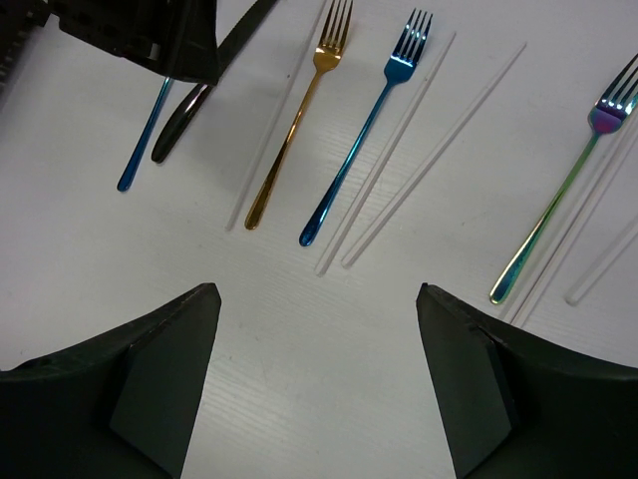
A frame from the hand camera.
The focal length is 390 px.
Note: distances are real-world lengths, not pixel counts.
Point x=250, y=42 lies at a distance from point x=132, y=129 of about 13.7 cm.
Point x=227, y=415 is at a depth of 30.5 cm.
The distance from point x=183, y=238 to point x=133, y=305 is 7.3 cm.
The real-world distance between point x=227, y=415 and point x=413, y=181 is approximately 23.3 cm.
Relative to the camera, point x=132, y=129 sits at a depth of 36.7 cm.
